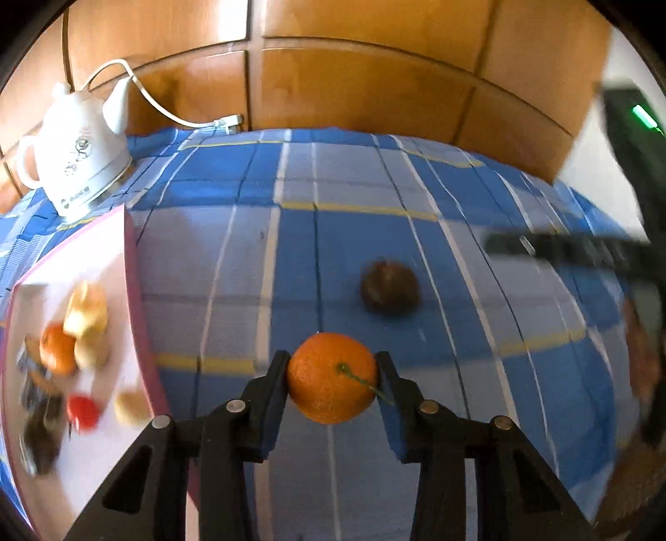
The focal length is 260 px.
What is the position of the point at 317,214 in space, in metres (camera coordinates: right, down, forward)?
(-0.013, -0.071, 0.235)

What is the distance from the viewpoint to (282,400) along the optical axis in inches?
3.58

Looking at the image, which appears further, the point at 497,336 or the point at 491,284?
the point at 491,284

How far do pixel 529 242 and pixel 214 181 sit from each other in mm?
296

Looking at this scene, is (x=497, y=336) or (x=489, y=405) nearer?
(x=489, y=405)

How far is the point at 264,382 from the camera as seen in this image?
8.7cm

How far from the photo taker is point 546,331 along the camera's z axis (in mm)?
185

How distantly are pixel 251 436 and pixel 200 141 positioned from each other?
16.40 inches

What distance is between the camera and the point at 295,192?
251 mm

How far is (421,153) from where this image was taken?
13.82 inches

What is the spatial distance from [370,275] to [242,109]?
37.9cm

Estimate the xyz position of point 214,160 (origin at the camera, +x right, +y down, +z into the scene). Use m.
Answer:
(-0.153, -0.169, 0.278)

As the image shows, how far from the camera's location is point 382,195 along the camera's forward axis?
0.265 metres

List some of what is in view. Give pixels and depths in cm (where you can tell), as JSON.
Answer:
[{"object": "white electric kettle", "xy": [79, 162]}, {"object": "dark brown round fruit", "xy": [389, 291], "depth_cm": 16.7}, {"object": "blue checked cloth", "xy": [374, 207], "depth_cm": 25.0}, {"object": "orange tangerine", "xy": [331, 376], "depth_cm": 9.0}, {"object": "pink-rimmed white tray", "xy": [128, 271], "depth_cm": 14.3}]

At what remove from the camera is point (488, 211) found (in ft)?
0.939

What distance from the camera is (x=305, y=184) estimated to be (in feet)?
0.858

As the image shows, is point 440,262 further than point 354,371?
Yes

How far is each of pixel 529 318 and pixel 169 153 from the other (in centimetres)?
52.0
